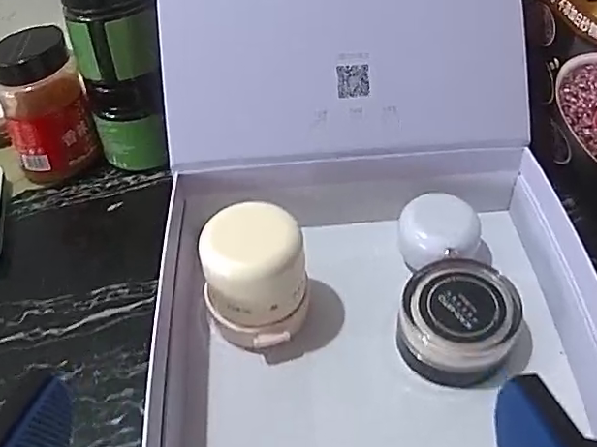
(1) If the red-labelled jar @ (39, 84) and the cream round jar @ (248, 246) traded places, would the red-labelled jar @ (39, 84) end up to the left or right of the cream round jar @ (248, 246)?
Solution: right
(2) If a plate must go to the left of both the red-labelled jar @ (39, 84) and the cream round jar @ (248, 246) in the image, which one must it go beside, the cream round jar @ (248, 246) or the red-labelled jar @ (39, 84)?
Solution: the red-labelled jar
